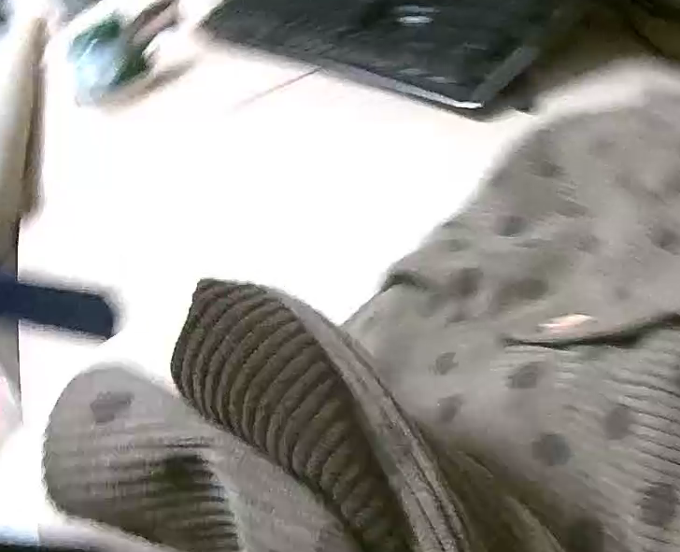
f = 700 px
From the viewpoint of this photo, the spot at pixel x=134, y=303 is 36.2 centimeters away.
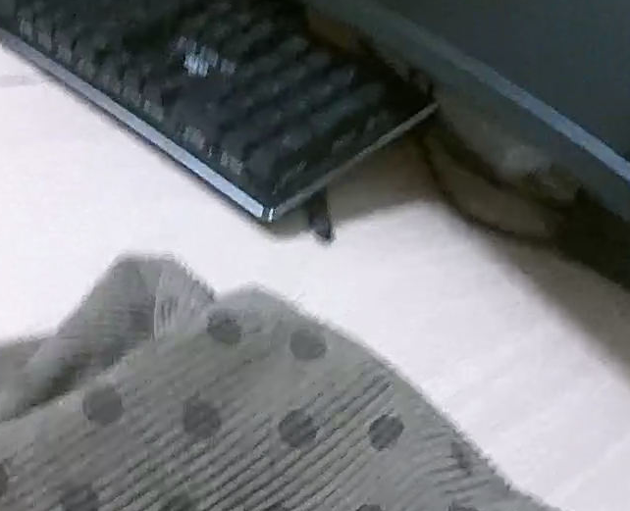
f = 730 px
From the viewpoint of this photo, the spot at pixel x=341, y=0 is 37.0 centimeters away.
